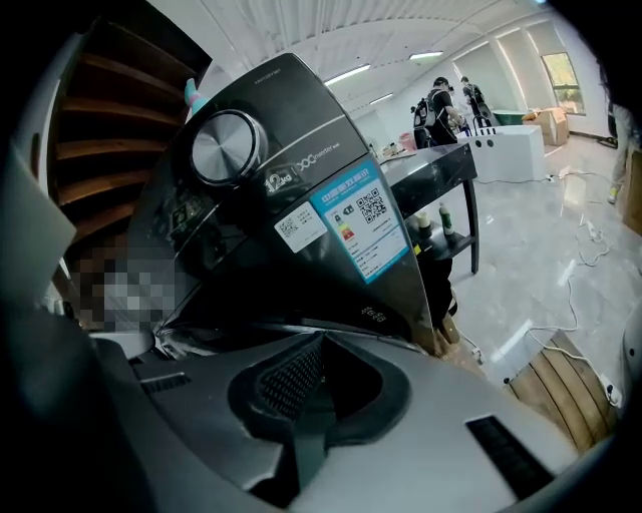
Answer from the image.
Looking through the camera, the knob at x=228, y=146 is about 8.9 cm away.
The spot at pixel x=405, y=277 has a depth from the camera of 18.1 cm.
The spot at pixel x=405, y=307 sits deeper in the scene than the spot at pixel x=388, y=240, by 5.4 cm.
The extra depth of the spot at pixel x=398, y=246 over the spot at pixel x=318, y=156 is 4.7 cm.
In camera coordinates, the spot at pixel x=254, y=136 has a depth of 9.0 cm.
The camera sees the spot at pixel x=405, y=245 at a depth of 16.4 cm.
